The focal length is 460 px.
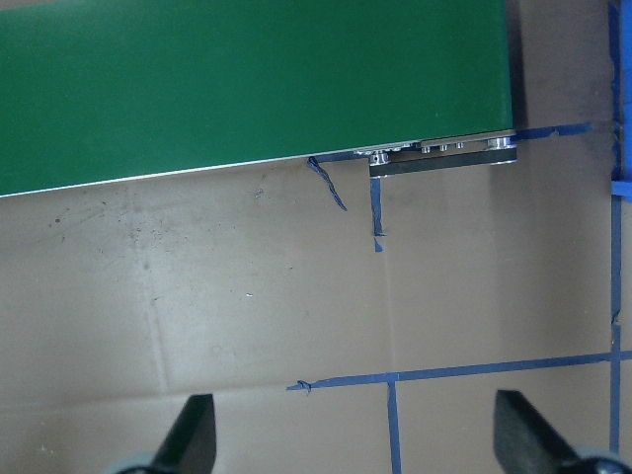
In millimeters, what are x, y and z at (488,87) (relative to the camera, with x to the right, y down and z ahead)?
(140, -123, 377)

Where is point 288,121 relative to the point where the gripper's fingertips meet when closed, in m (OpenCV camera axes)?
(-0.036, -0.154, 0.225)

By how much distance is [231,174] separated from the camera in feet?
1.53

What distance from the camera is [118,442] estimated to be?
0.52m

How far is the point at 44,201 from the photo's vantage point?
473 millimetres

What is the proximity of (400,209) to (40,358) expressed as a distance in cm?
42.1

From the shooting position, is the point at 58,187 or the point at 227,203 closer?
the point at 58,187

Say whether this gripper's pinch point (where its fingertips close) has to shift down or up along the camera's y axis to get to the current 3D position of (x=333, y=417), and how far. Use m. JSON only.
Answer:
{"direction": "down", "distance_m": 0.140}

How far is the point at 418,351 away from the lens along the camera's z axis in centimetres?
48.9

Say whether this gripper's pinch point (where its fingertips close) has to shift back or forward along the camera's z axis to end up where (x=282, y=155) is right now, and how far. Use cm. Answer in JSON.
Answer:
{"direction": "forward", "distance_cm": 22.7}

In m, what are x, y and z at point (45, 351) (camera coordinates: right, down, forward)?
(-0.297, 0.125, 0.500)

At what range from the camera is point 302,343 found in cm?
49.1

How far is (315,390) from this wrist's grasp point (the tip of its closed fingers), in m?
0.36

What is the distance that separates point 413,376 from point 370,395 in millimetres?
50

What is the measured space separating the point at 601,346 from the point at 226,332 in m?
0.40

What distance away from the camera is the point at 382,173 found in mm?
415

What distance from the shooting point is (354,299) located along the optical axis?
482 millimetres

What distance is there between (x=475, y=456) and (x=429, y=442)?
0.05 metres

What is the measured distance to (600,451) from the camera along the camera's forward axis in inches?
19.73

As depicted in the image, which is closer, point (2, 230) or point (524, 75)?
point (524, 75)

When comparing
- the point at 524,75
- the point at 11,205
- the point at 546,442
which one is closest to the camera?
the point at 546,442

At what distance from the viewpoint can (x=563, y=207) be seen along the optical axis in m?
0.46

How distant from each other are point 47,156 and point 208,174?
0.464 feet

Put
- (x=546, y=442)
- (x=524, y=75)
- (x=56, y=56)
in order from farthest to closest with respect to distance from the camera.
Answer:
1. (x=524, y=75)
2. (x=56, y=56)
3. (x=546, y=442)

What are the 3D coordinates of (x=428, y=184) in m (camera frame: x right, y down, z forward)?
(0.110, -0.053, 0.461)

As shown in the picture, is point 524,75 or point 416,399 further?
point 416,399

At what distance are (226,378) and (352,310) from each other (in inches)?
6.16
